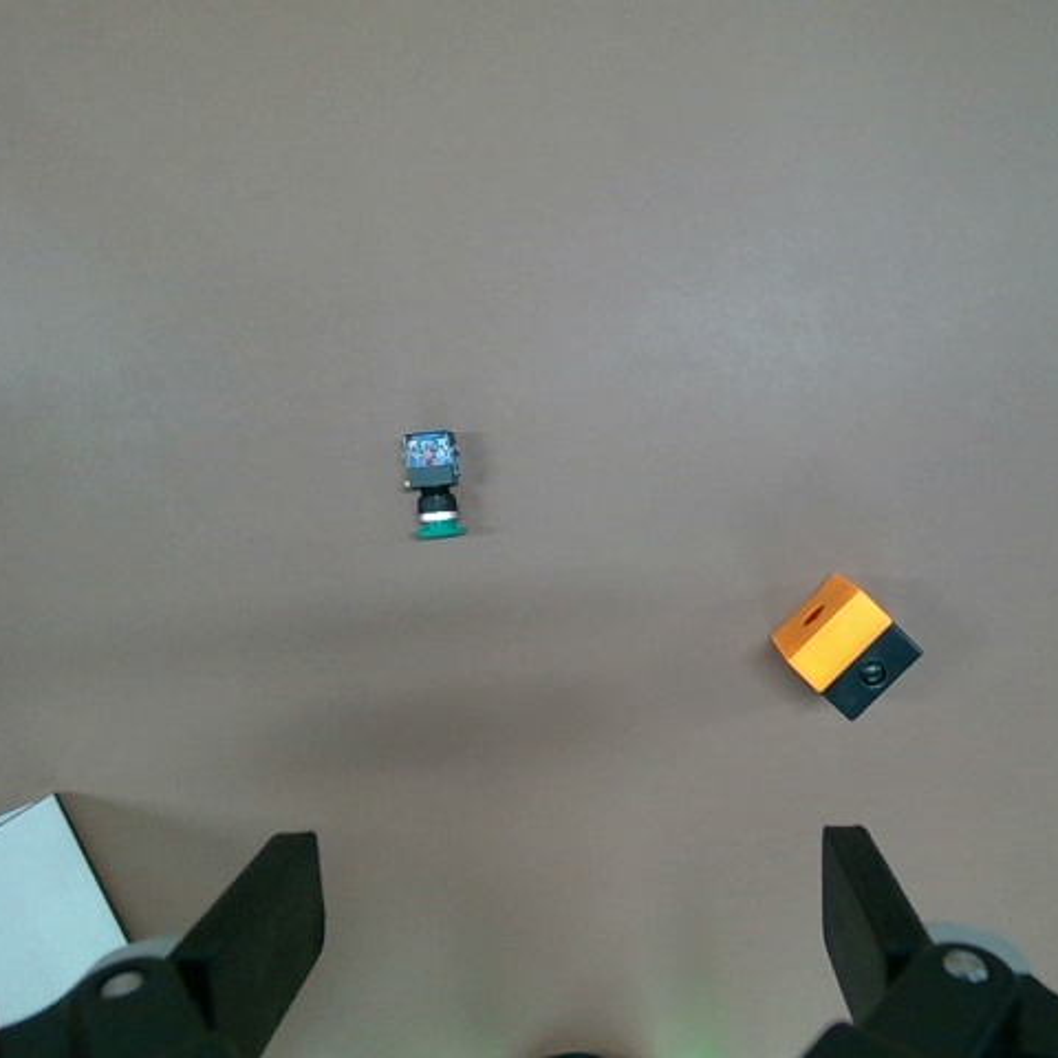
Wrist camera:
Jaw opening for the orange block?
~7 cm
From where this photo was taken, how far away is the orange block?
~59 cm
